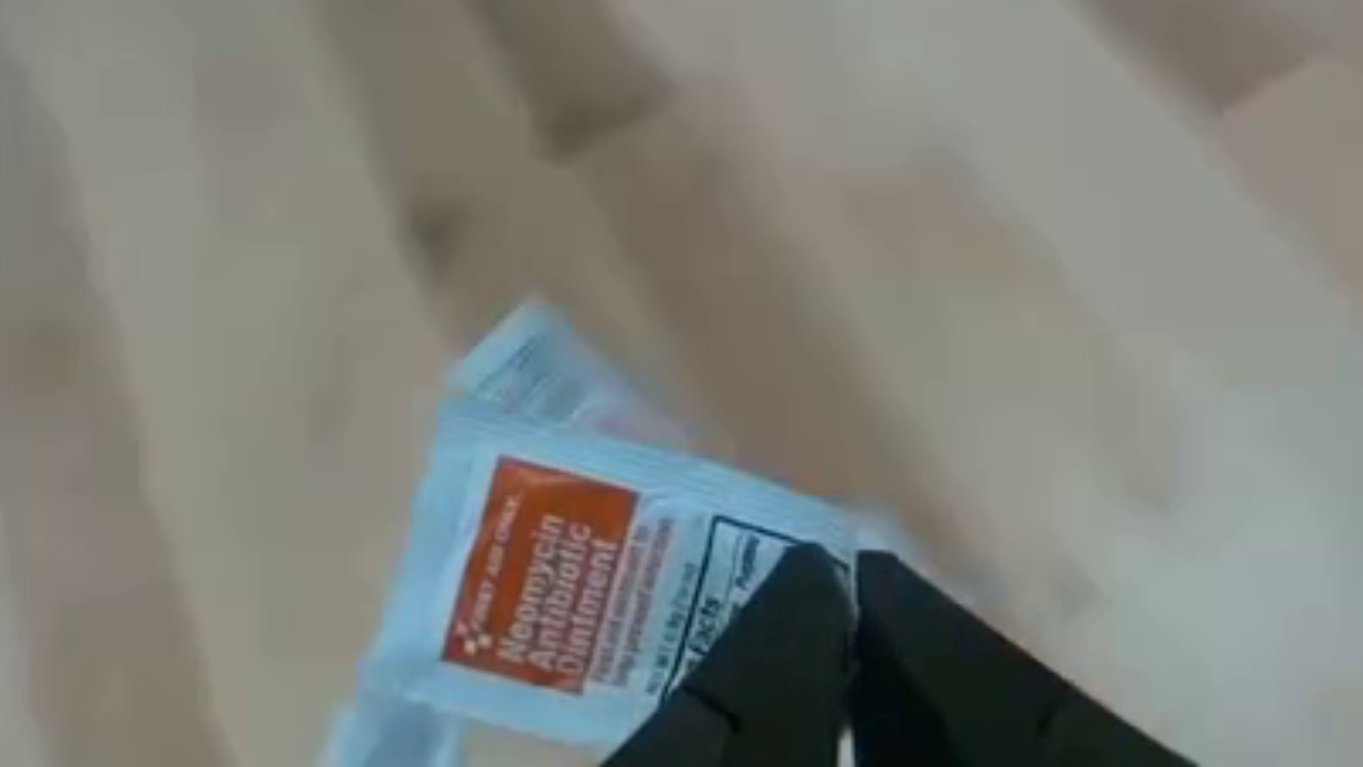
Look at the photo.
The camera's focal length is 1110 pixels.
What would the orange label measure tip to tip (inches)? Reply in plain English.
Somewhere around 0.8 in.

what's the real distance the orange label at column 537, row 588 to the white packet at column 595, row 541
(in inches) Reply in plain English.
It's about 0.3 in.

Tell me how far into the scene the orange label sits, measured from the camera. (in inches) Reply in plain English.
Approximately 4.3 in.

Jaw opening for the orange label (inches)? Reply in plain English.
Close to 0.6 in.

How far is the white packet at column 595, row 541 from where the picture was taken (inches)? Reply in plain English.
4.4 in from the camera.

